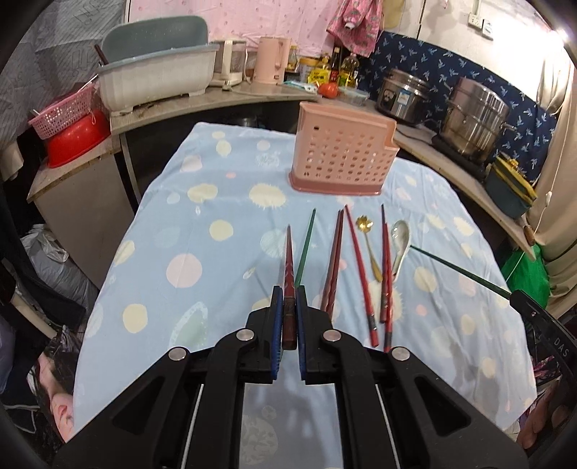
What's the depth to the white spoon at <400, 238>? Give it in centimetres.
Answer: It's about 32.9 cm away.
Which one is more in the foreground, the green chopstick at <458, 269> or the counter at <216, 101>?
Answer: the green chopstick
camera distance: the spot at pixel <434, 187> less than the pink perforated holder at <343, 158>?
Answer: No
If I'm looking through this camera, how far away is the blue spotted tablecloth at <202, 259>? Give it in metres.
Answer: Around 0.257 m.
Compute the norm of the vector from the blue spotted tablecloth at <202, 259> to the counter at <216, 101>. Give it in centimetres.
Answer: 54.1 cm
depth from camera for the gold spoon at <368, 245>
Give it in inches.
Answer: Maybe 12.6 in.
